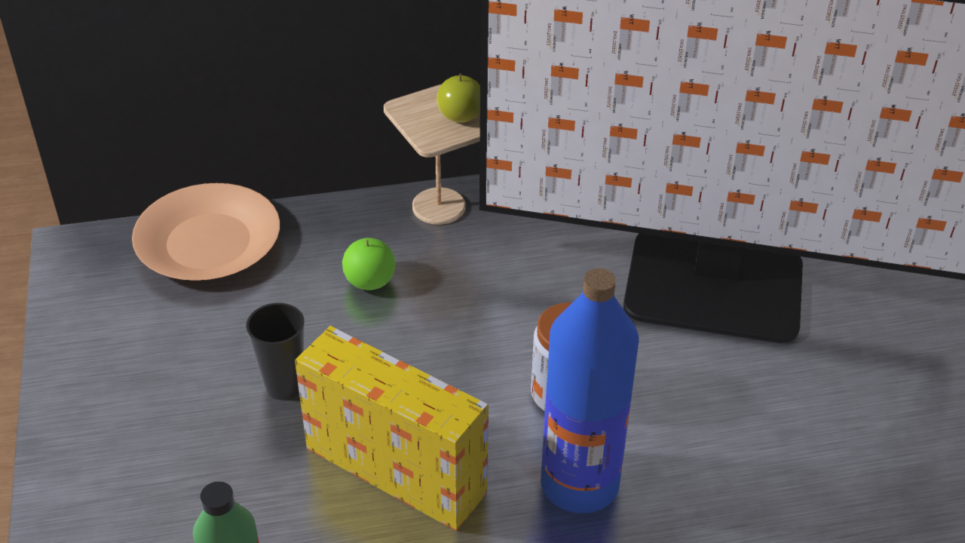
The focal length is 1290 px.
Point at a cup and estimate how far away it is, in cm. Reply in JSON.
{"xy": [277, 354], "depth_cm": 144.7}
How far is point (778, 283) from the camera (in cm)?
164.9
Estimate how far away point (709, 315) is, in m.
1.606
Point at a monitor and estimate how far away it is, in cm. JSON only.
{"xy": [731, 142], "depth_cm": 149.4}
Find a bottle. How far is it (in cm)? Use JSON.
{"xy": [588, 397], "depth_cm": 126.8}
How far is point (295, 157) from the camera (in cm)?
201.7
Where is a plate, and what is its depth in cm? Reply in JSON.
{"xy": [206, 231], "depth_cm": 172.1}
